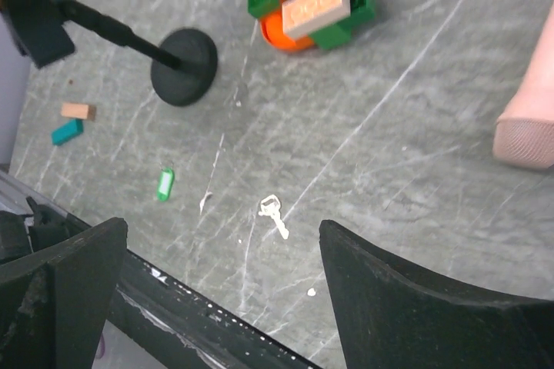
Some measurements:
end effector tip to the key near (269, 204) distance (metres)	0.260
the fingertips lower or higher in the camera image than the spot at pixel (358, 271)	higher
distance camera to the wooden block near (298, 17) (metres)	0.331
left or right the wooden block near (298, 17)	right
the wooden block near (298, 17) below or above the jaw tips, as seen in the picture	above
